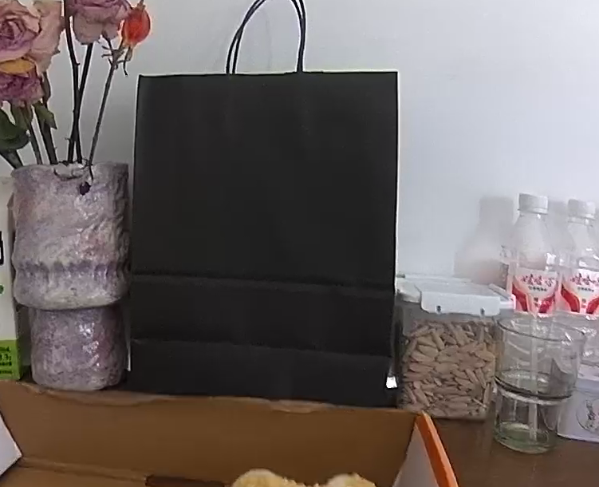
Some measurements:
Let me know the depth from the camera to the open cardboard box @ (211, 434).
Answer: 39.0 cm
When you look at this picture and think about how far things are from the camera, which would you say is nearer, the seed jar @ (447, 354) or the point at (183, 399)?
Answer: the point at (183, 399)
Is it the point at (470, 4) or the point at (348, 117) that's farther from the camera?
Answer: the point at (470, 4)
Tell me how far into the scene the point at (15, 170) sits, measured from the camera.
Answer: 55.9 cm
